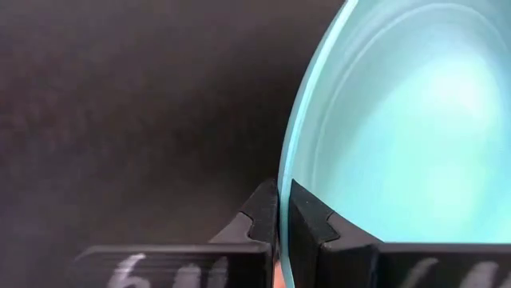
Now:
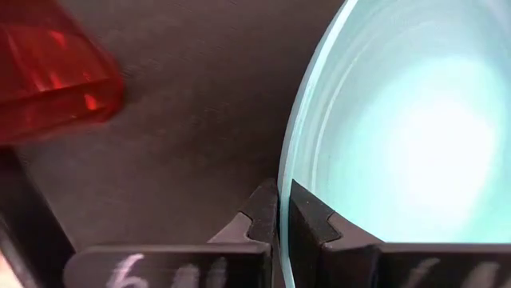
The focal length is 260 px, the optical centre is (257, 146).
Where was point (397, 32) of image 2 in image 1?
out of view
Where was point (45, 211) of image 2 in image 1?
out of view
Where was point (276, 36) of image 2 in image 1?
out of view
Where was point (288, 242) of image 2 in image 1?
on the gripper
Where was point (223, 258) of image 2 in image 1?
on the gripper
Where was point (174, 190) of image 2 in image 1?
[6, 153]
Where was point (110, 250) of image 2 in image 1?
on the gripper
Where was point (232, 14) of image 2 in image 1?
out of view
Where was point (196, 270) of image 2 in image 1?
on the gripper
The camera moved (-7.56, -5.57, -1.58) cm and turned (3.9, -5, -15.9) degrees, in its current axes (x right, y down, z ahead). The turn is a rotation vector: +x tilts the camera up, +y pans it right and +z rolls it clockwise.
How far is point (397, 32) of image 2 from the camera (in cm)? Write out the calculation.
Match in image 1: out of view, so can't triangulate
Depth by eye ≈ 12.5 cm
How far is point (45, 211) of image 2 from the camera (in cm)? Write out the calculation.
Match in image 1: out of view, so can't triangulate
Depth by eye ≈ 16.8 cm
